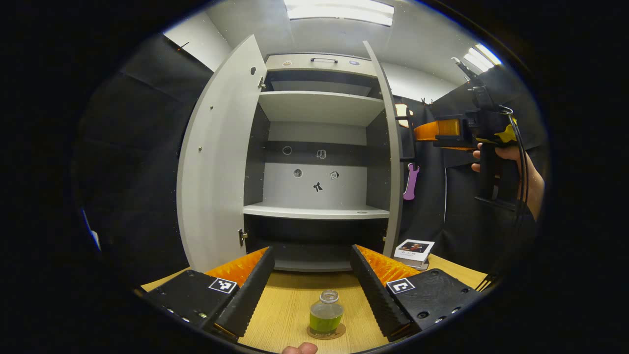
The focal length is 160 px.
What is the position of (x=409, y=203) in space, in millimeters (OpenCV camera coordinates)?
(676, 195, 1023)

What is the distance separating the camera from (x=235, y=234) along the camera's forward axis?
0.340 metres

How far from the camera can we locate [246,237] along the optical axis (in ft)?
1.321

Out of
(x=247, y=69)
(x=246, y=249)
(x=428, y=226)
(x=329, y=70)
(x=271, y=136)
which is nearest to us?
(x=247, y=69)

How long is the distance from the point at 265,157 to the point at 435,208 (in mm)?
1328

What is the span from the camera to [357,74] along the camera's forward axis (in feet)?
1.594

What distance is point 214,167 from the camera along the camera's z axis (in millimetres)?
257

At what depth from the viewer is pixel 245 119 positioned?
0.378 meters

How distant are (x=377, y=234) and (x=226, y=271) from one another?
521mm

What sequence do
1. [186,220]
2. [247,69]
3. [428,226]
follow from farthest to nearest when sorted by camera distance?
[428,226]
[247,69]
[186,220]

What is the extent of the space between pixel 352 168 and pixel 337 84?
43.6 cm

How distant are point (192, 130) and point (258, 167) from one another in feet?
1.365

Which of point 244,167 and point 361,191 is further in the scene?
point 361,191

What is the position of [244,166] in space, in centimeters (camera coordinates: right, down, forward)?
(-20.2, -4.2, 40.5)

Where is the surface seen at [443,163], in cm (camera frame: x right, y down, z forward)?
(105.1, -15.8, 102.0)

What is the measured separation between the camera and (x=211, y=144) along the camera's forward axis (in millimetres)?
237

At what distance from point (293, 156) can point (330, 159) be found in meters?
0.162

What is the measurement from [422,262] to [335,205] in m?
0.488

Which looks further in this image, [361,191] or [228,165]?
[361,191]

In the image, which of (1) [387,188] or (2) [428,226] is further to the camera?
(2) [428,226]

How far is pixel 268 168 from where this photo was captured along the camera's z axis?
672 millimetres

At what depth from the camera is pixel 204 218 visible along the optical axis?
0.712ft

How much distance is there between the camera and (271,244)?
56.5cm
